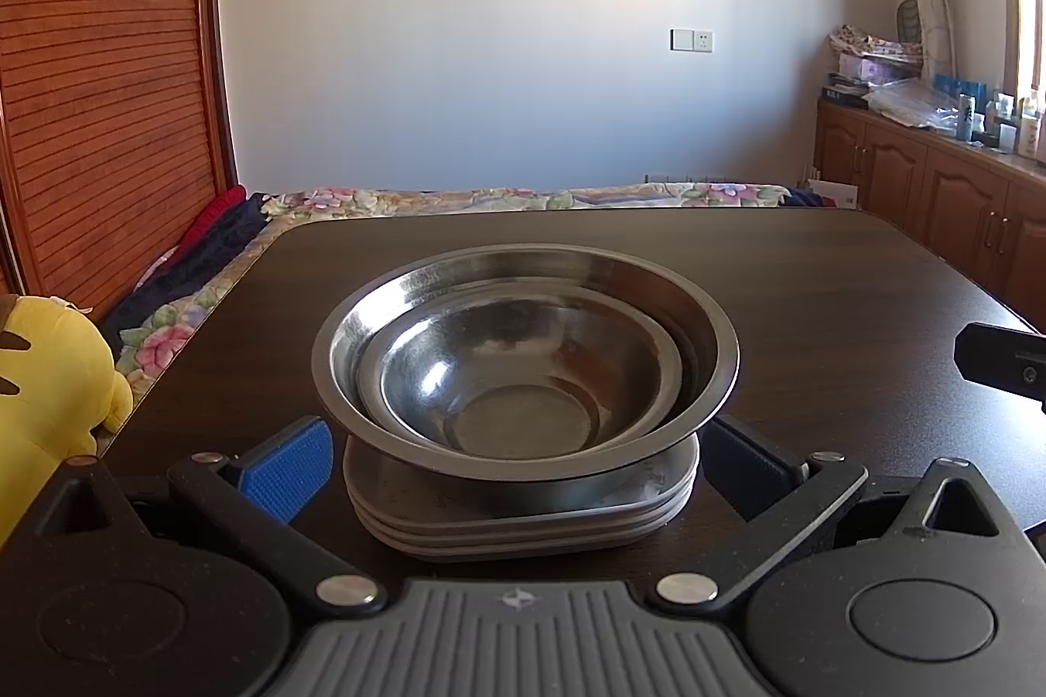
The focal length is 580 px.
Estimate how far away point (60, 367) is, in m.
0.515
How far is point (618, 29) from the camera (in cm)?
202.0
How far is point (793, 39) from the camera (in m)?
2.008
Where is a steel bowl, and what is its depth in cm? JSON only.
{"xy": [517, 367], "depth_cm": 27.6}
